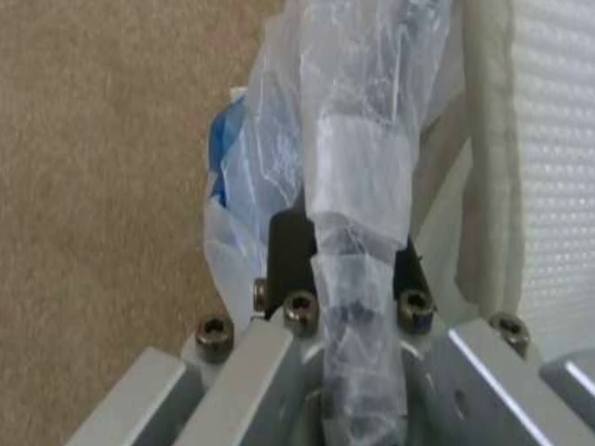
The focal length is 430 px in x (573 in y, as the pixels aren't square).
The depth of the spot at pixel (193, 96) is 40.4cm.
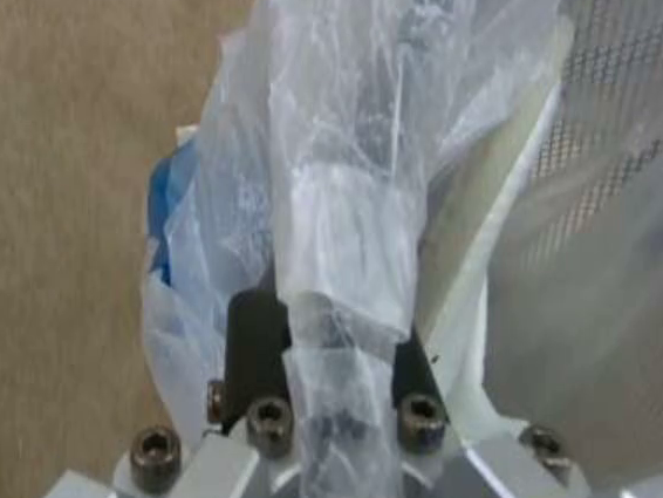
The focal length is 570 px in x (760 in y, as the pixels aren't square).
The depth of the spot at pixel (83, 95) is 44.0cm.
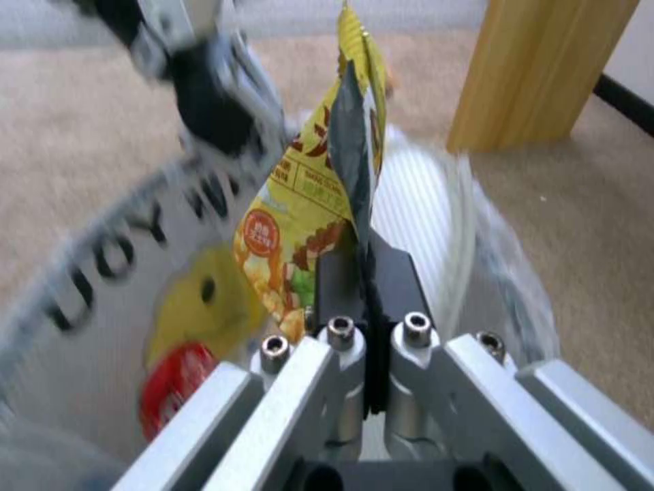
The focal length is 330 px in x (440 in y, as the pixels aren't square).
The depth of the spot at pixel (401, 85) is 100.5cm.
